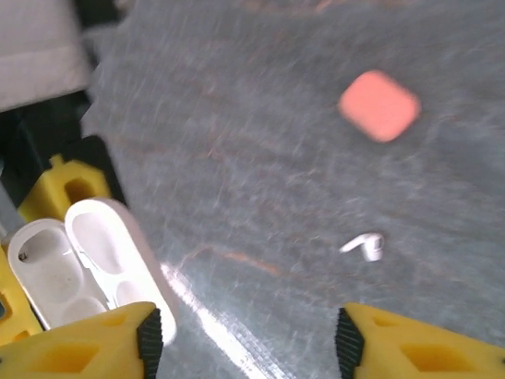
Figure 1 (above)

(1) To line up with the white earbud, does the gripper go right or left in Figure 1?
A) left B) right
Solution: B
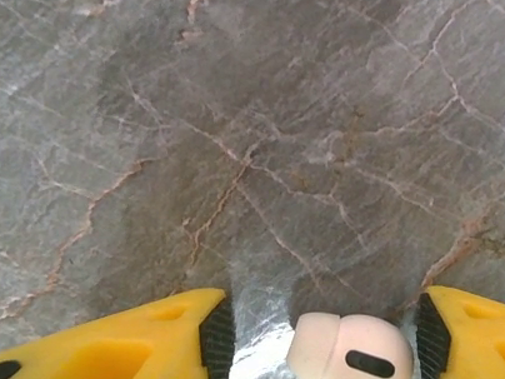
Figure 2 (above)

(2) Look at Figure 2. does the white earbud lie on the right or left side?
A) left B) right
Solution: B
